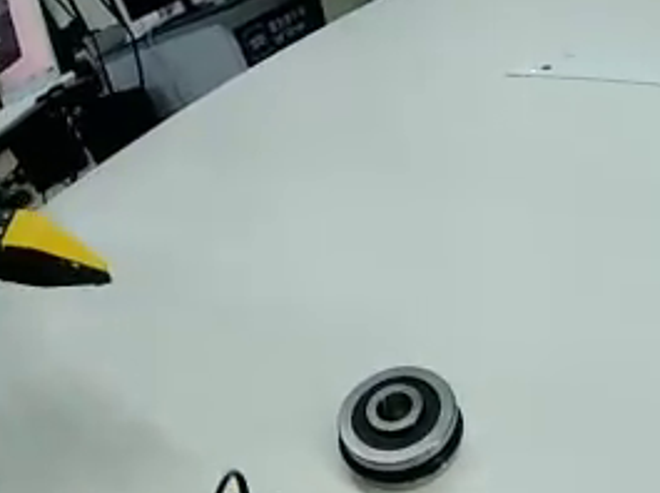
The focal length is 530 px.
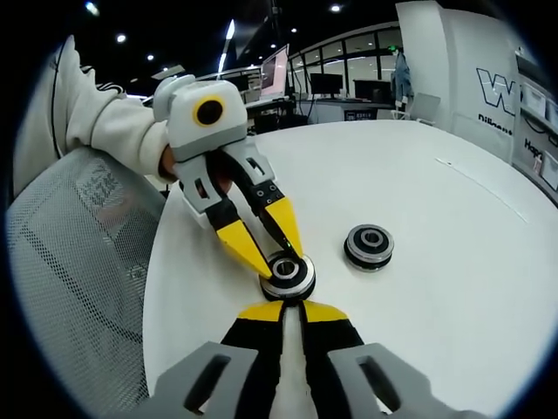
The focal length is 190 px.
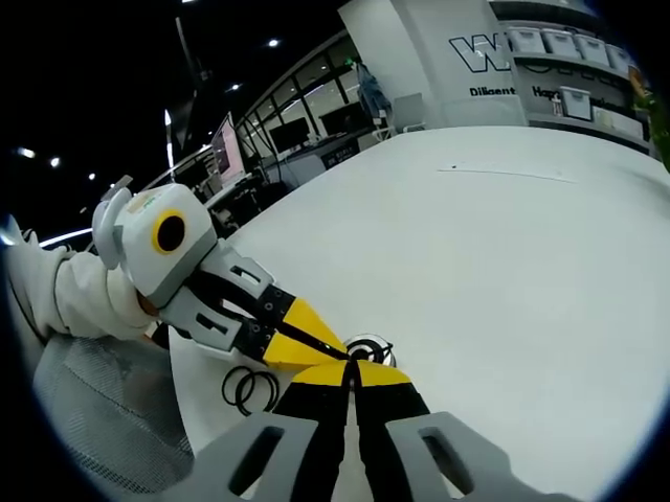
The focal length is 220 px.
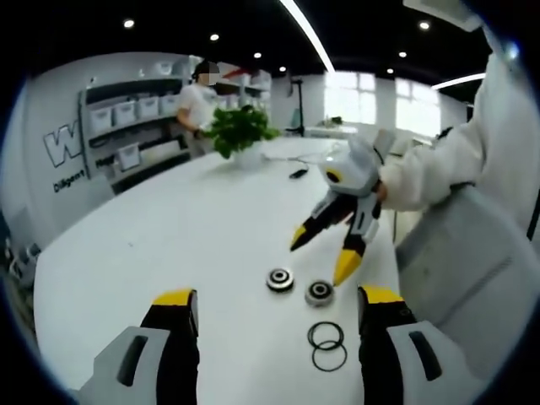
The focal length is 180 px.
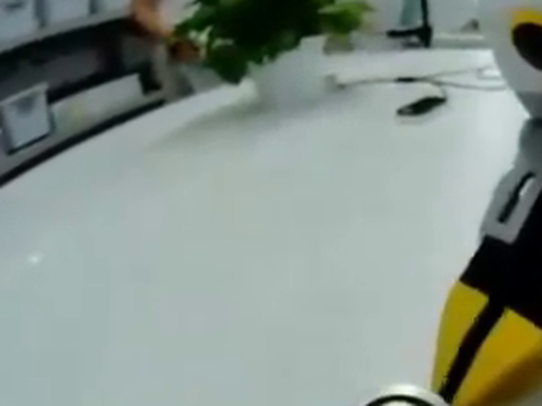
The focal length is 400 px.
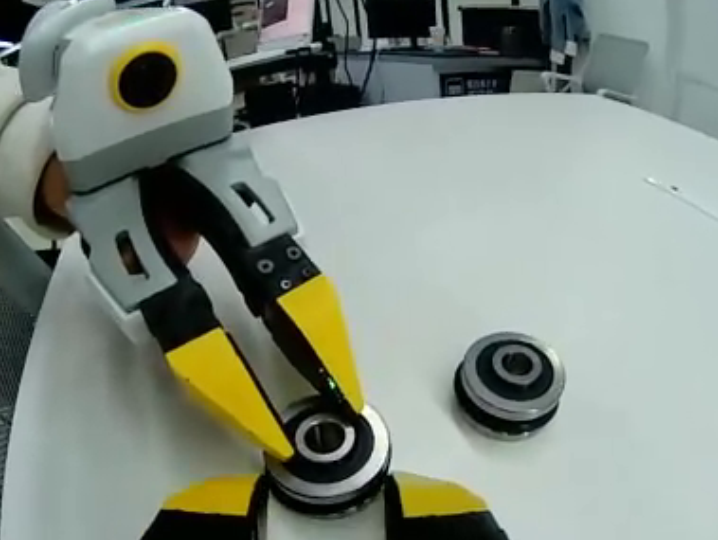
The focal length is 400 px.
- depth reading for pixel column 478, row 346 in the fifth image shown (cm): 12.8
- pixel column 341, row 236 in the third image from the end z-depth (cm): 36.5
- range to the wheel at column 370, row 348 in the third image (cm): 14.0
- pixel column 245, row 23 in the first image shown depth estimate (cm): 208.3
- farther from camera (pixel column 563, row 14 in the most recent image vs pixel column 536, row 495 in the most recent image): pixel column 563, row 14 in the most recent image
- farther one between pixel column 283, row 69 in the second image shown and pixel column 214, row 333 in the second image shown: pixel column 283, row 69 in the second image shown
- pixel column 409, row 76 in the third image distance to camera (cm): 162.9
